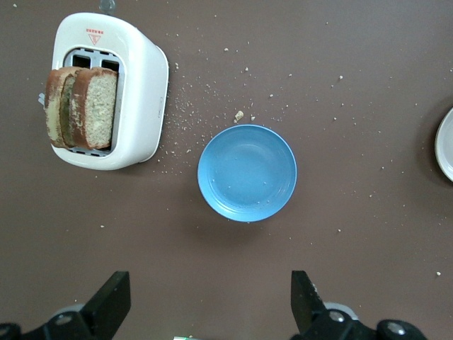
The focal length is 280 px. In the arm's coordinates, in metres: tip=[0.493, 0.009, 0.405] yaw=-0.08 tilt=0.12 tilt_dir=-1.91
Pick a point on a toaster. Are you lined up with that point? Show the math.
Toaster: pixel (90, 39)
Where the gripper would land: (229, 163)
Gap right in the picture ~ -0.186 m
Gap up in the picture ~ 0.203 m
Picture right, in the arm's axes = (cos(yaw), sin(yaw)) = (cos(-0.08), sin(-0.08)) = (0.997, -0.080)
Picture up, in the arm's axes = (-sin(yaw), cos(yaw)) = (0.080, 0.997)
Move = gap right * picture right + gap up * picture up = -0.186 * (0.997, -0.080) + 0.203 * (0.080, 0.997) = (-0.169, 0.217) m
Target = tip + move = (0.493, 0.009) + (-0.169, 0.217) = (0.324, 0.226) m
Distance to move = sqrt((-0.169)**2 + 0.217**2) = 0.275 m
Lined up (within 0.02 m)? 0.275 >= 0.02, so no
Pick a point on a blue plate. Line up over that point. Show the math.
Blue plate: pixel (248, 169)
Where the gripper would land: (229, 163)
Gap right in the picture ~ 0.037 m
Gap up in the picture ~ -0.013 m
Picture right, in the arm's axes = (cos(yaw), sin(yaw)) = (cos(-0.08), sin(-0.08)) = (0.997, -0.080)
Picture up, in the arm's axes = (-sin(yaw), cos(yaw)) = (0.080, 0.997)
Move = gap right * picture right + gap up * picture up = 0.037 * (0.997, -0.080) + (-0.013) * (0.080, 0.997) = (0.036, -0.016) m
Target = tip + move = (0.493, 0.009) + (0.036, -0.016) = (0.529, -0.007) m
Distance to move = sqrt(0.036**2 + (-0.016)**2) = 0.039 m
Lined up already (within 0.02 m)? 0.039 >= 0.02, so no
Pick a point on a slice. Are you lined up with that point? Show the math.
Slice: pixel (92, 105)
Where the gripper would land: (229, 163)
Gap right in the picture ~ -0.165 m
Gap up in the picture ~ 0.111 m
Picture right, in the arm's axes = (cos(yaw), sin(yaw)) = (cos(-0.08), sin(-0.08)) = (0.997, -0.080)
Picture up, in the arm's axes = (-sin(yaw), cos(yaw)) = (0.080, 0.997)
Move = gap right * picture right + gap up * picture up = -0.165 * (0.997, -0.080) + 0.111 * (0.080, 0.997) = (-0.156, 0.124) m
Target = tip + move = (0.493, 0.009) + (-0.156, 0.124) = (0.337, 0.133) m
Distance to move = sqrt((-0.156)**2 + 0.124**2) = 0.199 m
Lined up (within 0.02 m)? 0.199 >= 0.02, so no
